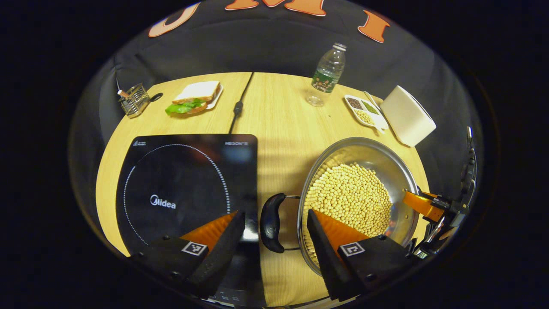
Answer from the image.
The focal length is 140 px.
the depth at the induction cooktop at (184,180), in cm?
15.8cm

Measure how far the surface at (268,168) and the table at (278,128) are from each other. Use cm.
8.6cm

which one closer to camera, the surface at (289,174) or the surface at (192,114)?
the surface at (289,174)

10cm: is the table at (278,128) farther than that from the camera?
yes

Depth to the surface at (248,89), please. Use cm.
29.5cm

